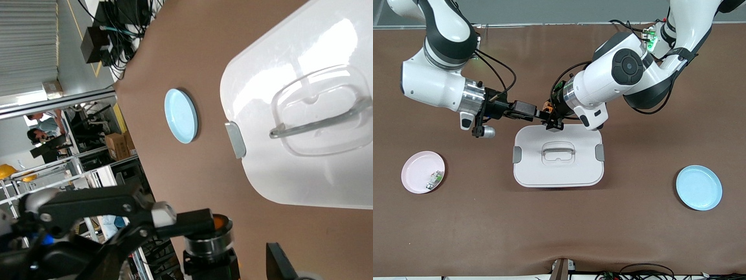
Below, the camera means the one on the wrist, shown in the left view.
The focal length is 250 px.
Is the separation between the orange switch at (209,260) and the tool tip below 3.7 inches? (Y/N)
Y.
